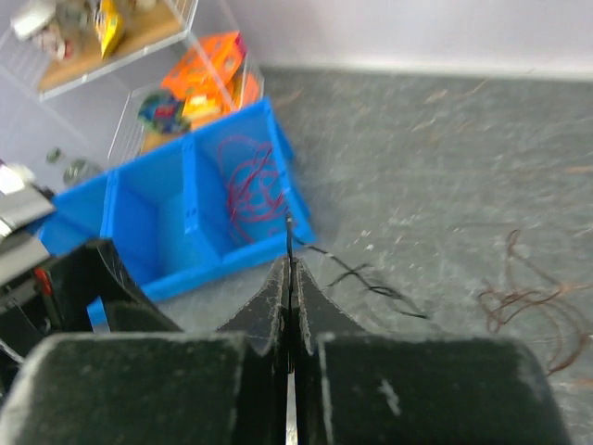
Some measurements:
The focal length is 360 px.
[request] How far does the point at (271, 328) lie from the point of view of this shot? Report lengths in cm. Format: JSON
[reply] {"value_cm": 8.4}
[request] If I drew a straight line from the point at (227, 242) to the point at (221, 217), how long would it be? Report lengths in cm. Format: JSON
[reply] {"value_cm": 4.6}
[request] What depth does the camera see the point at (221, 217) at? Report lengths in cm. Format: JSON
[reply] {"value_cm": 59.1}
